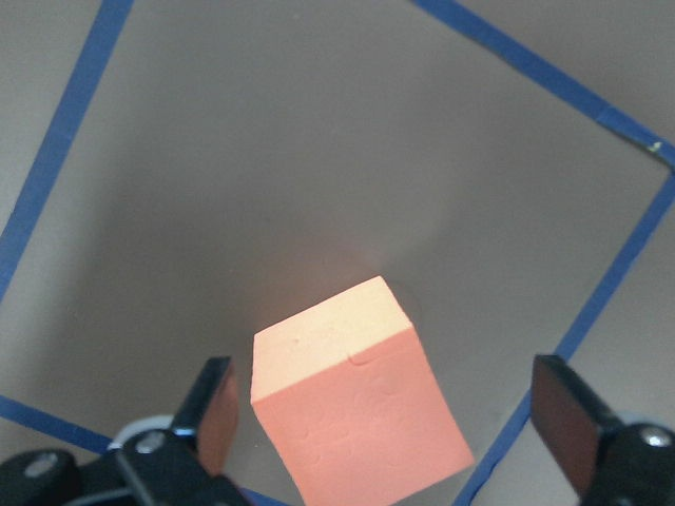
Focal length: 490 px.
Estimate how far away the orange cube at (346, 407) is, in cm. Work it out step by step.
True span ≈ 5.7 cm
Opposite edges: (272, 442), (430, 368)
Span in pixels = √((430 − 272)² + (442 − 368)²) = 174 px
Distance = focal length × true span / span in pixels = 490 × 5.7 / 174 = 16.1 cm
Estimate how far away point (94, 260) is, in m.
0.204
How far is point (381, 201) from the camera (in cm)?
21.4
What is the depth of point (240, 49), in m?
0.194
